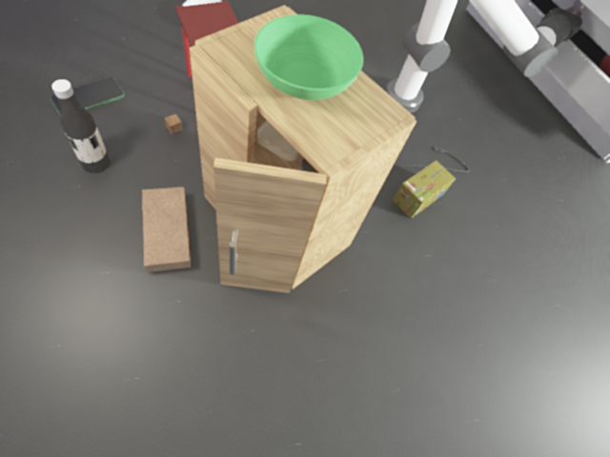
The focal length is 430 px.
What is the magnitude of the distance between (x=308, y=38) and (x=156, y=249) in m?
0.502

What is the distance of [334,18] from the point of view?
4.483 feet

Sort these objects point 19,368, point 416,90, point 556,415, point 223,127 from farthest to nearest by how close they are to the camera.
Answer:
point 416,90 → point 556,415 → point 19,368 → point 223,127

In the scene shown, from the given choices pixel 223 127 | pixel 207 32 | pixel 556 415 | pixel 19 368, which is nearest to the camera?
pixel 223 127

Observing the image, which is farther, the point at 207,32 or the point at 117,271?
the point at 207,32

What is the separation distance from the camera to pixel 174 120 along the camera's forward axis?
1.036 meters

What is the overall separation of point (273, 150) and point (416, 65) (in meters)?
0.571

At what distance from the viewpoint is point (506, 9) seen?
0.933 meters

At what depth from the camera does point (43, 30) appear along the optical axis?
1.153 m

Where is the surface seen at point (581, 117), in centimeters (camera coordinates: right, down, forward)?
(80.7, -32.3, 124.3)

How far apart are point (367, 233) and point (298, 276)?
229mm

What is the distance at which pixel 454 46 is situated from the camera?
1.391 metres

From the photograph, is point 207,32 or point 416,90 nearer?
point 207,32

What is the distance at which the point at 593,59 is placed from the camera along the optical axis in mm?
1276

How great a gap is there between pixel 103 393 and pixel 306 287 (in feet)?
1.399

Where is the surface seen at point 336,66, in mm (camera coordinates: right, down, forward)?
(47, -241, 634)

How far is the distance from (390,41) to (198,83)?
0.891 meters

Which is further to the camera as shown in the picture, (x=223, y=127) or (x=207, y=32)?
(x=207, y=32)

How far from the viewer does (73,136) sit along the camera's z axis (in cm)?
85.7

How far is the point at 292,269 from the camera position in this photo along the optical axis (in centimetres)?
79.0

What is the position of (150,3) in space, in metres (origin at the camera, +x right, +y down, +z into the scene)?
(-0.461, -0.671, 1.271)

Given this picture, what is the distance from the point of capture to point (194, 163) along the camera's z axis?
1020mm

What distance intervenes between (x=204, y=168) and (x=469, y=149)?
2.402ft
